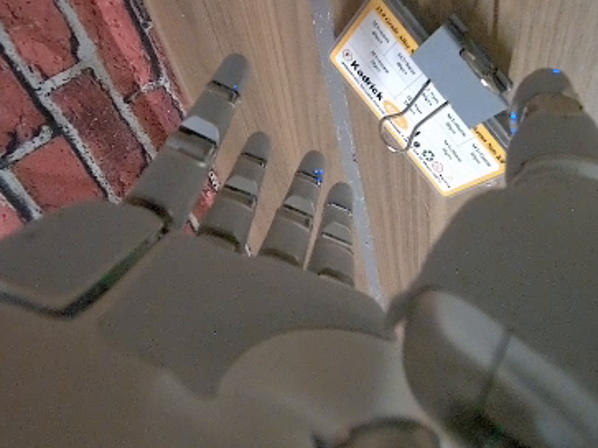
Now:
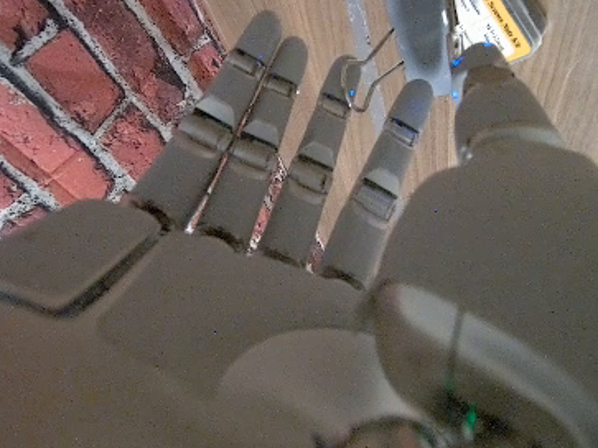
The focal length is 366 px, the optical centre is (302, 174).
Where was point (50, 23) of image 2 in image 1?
[45, 130]
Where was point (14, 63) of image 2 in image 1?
[1, 166]
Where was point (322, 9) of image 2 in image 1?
[311, 128]
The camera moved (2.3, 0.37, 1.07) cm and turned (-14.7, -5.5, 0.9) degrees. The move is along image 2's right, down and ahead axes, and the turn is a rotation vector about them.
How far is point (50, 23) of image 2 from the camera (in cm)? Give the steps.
Match in image 1: (45, 130)
Lens distortion: small, but non-square pixels can throw off triangulation
Depth: about 36.0 cm
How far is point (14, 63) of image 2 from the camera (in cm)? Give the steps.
Match in image 1: (1, 166)
Lens distortion: small, but non-square pixels can throw off triangulation
Depth: about 34.4 cm
